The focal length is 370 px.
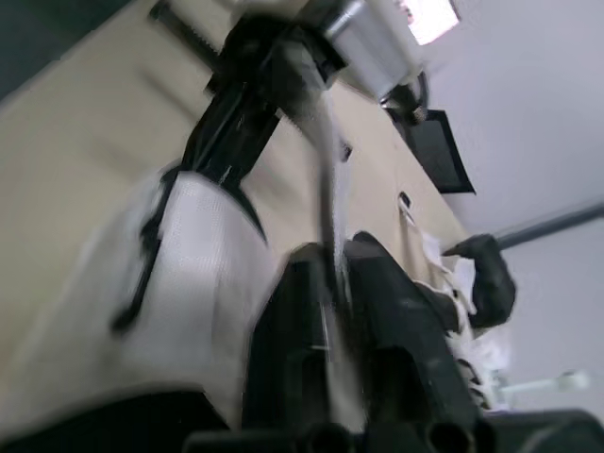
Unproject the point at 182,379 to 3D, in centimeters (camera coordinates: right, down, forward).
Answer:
(-3.9, 4.8, 12.2)

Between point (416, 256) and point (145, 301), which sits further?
point (416, 256)

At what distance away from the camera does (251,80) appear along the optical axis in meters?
0.17

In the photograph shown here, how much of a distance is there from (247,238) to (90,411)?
88 millimetres

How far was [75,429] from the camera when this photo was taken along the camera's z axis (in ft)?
0.31

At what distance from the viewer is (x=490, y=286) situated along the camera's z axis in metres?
0.56

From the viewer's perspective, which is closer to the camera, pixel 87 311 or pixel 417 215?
pixel 87 311

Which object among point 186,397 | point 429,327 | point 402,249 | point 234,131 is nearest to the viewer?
point 429,327

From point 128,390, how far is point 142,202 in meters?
0.07

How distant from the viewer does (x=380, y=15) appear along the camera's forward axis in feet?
0.44

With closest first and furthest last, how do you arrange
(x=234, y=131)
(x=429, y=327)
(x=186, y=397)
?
(x=429, y=327) → (x=186, y=397) → (x=234, y=131)

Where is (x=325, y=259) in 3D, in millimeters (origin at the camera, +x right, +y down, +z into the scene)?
(5, 6, 81)

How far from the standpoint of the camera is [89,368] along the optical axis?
11.3 centimetres

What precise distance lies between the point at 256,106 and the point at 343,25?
0.193ft

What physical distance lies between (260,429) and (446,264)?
0.54 meters

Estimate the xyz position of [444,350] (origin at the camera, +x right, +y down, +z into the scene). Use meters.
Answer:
(0.025, 0.021, 0.064)

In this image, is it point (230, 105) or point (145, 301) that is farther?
point (230, 105)

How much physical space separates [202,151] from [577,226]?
100.9cm

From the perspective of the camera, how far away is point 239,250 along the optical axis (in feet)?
0.53

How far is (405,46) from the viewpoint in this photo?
0.470 ft

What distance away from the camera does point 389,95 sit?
160mm

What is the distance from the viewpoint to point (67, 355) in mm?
116
